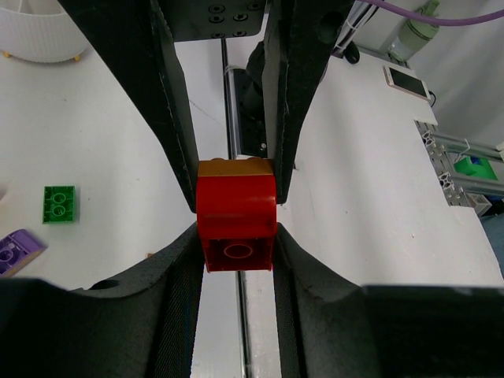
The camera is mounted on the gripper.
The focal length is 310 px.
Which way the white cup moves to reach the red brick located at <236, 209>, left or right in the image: right.
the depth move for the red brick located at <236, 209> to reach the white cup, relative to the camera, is farther
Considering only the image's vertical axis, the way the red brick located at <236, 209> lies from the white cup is down.
